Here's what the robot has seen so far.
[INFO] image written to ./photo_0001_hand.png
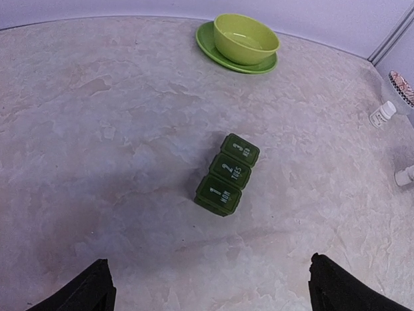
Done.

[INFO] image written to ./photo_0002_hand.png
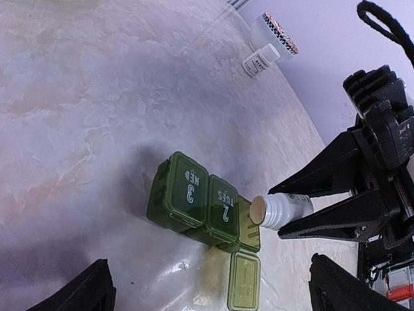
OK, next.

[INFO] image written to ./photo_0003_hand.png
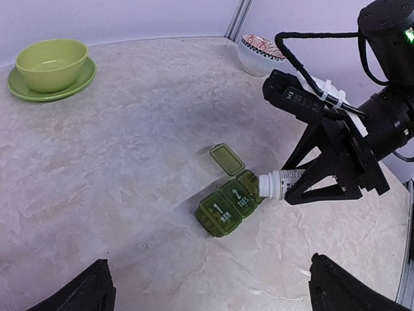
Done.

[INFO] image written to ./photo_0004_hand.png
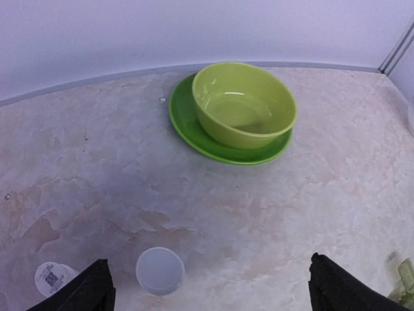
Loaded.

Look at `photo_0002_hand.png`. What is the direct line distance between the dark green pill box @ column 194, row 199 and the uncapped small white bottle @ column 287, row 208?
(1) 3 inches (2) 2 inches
1
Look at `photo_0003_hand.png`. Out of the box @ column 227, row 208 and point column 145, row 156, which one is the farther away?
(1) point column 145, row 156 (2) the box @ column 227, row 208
1
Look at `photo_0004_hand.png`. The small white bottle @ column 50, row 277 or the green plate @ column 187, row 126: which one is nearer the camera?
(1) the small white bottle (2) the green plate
1
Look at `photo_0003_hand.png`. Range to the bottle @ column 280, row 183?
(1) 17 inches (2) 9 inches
2
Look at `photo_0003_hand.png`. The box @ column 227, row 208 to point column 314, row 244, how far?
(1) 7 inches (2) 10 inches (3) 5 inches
3
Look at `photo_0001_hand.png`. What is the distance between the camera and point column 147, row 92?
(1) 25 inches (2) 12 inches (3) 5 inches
2
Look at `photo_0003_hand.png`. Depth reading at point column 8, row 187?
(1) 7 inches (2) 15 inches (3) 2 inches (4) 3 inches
1
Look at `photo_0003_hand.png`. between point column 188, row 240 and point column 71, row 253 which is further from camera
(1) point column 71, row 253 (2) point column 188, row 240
2
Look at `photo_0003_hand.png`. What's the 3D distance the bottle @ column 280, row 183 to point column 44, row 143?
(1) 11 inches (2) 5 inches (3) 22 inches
1
